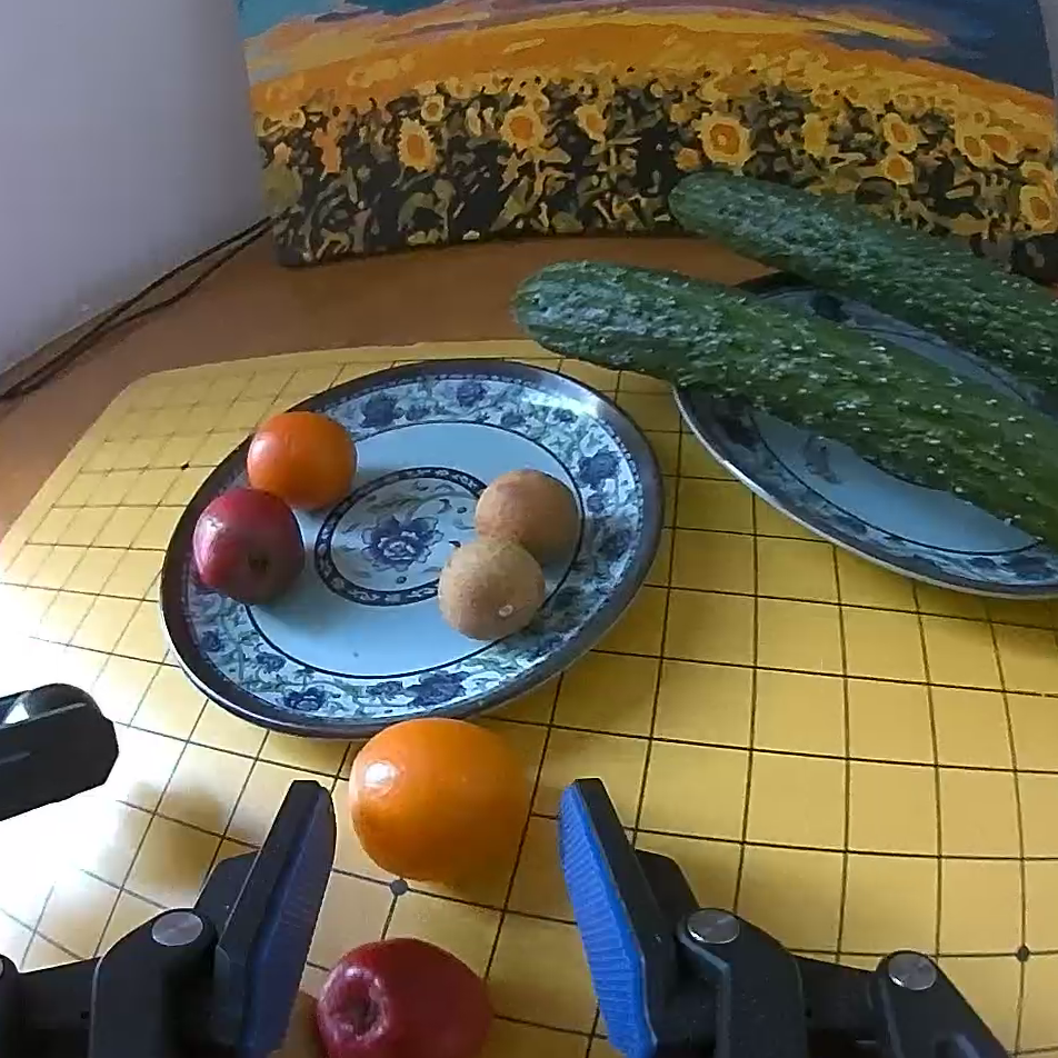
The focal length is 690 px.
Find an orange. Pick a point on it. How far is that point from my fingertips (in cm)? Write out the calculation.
Where the fingertips would meet: pixel (455, 811), depth ~ 12.9 cm
Orange: pixel (439, 790), depth ~ 12.2 cm
Ahead = object depth - fingertip depth = 12.2 - 12.9 = -0.7 cm
Right of the fingertips ~ -0.3 cm
Down from the fingertips ~ -0.6 cm
Distance = sqrt(ahead**2 + right**2 + down**2) = sqrt((-0.7)**2 + (-0.3)**2 + (-0.6)**2) = 1.0 cm
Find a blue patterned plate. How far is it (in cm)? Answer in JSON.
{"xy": [352, 650], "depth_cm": 17.9}
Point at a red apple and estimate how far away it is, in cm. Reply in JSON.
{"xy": [402, 1016], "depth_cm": 9.9}
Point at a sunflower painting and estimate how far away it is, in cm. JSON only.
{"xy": [470, 58], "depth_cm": 28.6}
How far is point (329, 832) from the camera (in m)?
0.113
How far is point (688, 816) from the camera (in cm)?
13.8
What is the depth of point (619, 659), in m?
0.166
